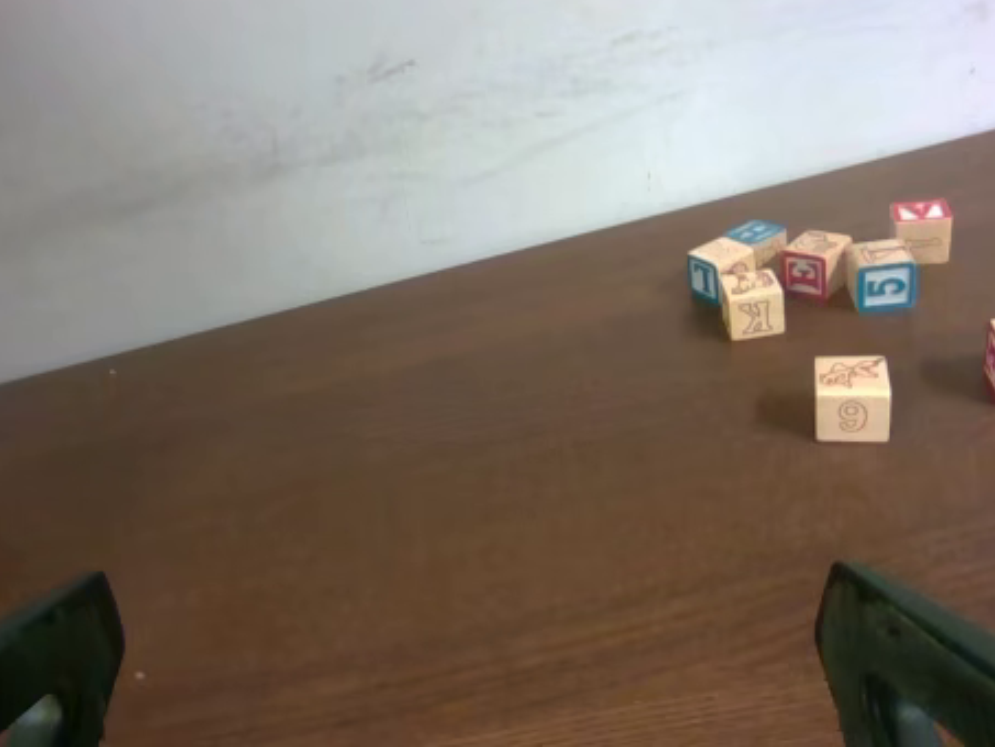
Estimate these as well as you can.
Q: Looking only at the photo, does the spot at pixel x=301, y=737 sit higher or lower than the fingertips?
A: lower
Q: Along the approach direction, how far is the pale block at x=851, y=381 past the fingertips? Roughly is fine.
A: 211 mm
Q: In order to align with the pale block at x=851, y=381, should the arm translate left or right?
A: right
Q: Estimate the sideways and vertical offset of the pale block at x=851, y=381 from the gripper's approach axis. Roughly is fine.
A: right: 169 mm, down: 80 mm
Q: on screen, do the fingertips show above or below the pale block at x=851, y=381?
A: below
